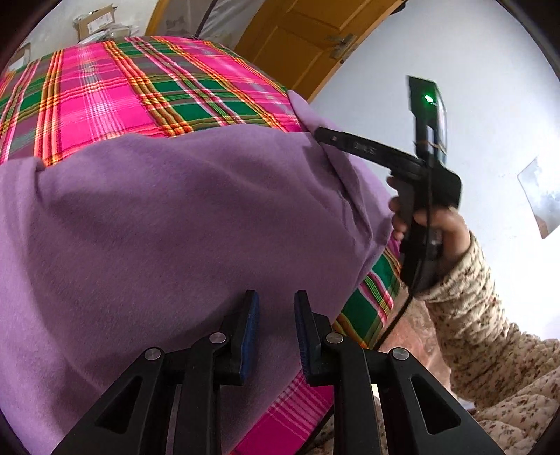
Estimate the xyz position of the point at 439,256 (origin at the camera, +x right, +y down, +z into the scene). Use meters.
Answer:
(0.164, 0.016, 0.175)

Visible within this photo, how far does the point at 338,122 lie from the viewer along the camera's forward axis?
1.130 m

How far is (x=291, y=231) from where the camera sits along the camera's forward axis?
159 mm

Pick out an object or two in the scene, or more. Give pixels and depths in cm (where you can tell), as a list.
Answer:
- speckled knit sleeve [483, 315]
- purple cloth [175, 217]: 11.4 cm

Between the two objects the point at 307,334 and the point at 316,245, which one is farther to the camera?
the point at 316,245

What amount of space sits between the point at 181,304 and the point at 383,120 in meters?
1.267

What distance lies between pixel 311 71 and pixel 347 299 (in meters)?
1.225

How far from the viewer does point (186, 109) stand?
194 millimetres

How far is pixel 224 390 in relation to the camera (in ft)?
0.299

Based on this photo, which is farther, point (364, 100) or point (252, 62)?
point (252, 62)

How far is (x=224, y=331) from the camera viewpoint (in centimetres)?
8.2

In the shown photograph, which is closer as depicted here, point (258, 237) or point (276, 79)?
point (258, 237)

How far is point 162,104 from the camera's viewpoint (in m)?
0.179

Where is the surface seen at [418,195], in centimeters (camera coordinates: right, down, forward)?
(12.4, -4.1, 16.0)

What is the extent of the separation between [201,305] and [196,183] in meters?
0.076

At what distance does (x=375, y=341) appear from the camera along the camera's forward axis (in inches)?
6.87

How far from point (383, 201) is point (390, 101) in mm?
1007

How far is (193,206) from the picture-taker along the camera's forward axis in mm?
123
